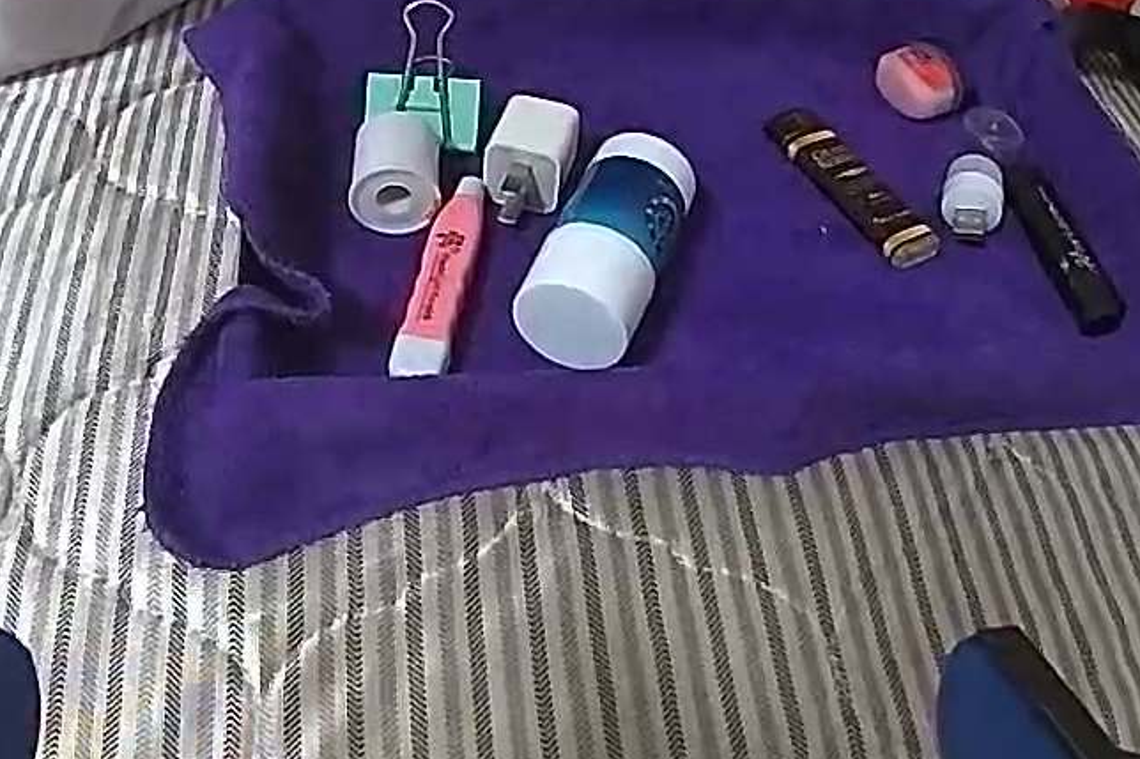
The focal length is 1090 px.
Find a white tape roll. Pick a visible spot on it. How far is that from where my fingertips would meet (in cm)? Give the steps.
Where the fingertips would meet: at (486, 606), depth ~ 13.1 cm
White tape roll: at (395, 176), depth ~ 34.3 cm
Ahead = object depth - fingertip depth = 34.3 - 13.1 = 21.2 cm
Right of the fingertips ~ -2.9 cm
Down from the fingertips ~ -8.2 cm
Straight-line distance = sqrt(ahead**2 + right**2 + down**2) = sqrt(21.2**2 + (-2.9)**2 + (-8.2)**2) = 22.9 cm
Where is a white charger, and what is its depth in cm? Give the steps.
Position in the image: (535, 156)
Opposite edges: (512, 219), (545, 98)
Apparent size = sqrt((545 - 512)**2 + (219 - 98)**2) = 125 px
True size ~ 4.4 cm
Distance = focal length * true size / apparent size = 1090 * 4.4 / 125 = 38.4 cm
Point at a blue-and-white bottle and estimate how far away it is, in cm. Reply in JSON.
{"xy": [611, 248], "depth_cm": 31.3}
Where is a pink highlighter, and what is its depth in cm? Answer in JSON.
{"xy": [439, 276], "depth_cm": 33.4}
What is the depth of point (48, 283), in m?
0.348
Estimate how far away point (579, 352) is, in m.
0.320
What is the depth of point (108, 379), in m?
0.323
